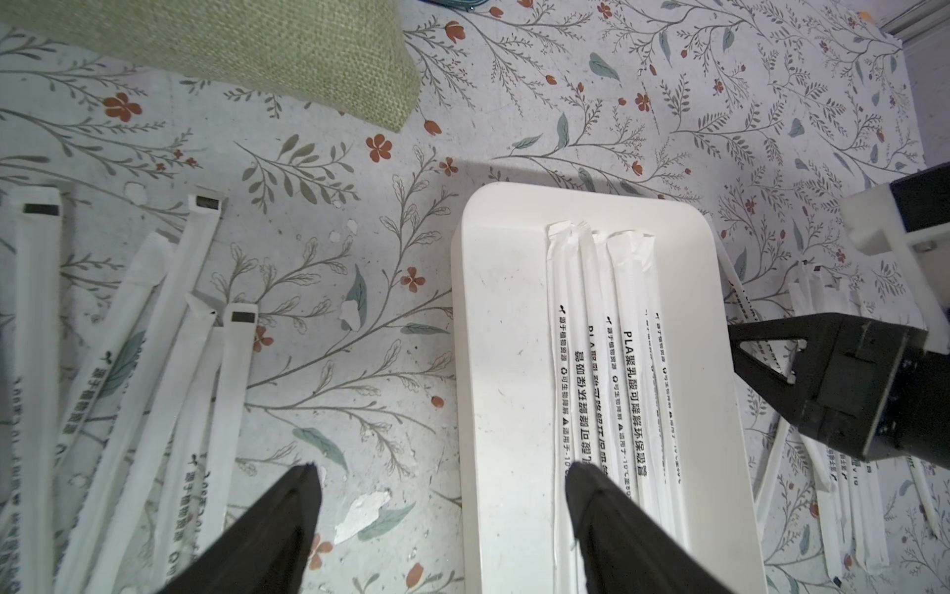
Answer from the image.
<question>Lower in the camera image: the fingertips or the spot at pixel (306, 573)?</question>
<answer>The spot at pixel (306, 573)</answer>
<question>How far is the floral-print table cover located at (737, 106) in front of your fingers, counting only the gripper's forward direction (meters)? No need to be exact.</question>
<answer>Around 0.31 m</answer>
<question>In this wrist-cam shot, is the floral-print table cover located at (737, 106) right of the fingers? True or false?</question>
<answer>True</answer>
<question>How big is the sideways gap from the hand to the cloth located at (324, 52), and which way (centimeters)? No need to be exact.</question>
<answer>Left 5 cm</answer>
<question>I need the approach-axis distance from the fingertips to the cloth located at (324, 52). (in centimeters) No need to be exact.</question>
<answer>Around 9 cm</answer>
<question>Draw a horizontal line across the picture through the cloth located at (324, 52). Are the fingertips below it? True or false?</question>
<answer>True</answer>
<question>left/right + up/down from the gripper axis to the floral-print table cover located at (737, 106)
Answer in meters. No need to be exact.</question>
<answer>Right 0.28 m / up 0.10 m</answer>
